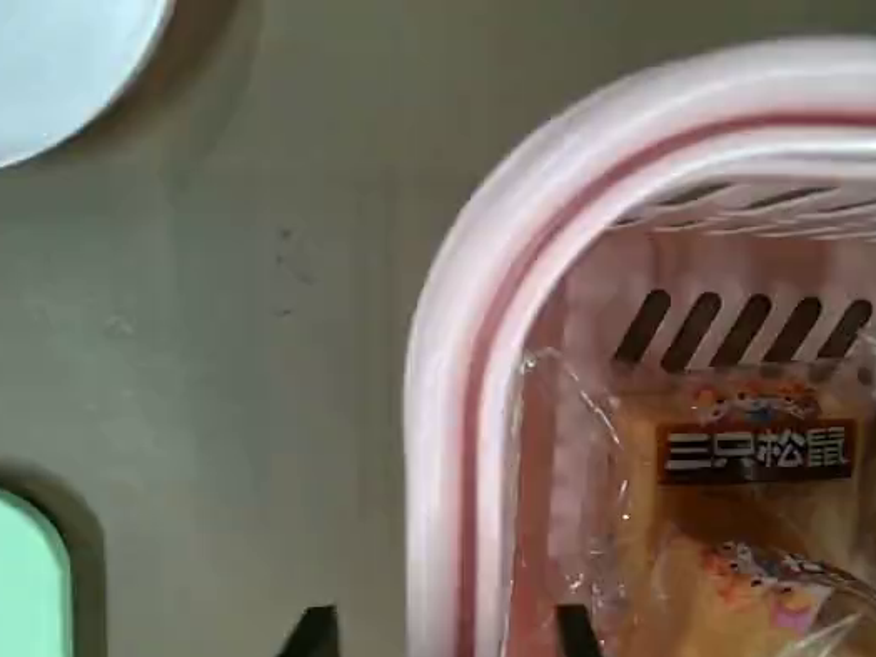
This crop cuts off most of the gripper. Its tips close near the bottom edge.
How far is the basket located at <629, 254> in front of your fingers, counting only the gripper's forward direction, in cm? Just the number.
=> 8.4
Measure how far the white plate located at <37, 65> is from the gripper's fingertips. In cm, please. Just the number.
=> 22.5
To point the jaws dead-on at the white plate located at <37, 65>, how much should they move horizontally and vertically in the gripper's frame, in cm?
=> left: 14.0, then up: 15.9
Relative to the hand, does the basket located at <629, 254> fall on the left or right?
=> right
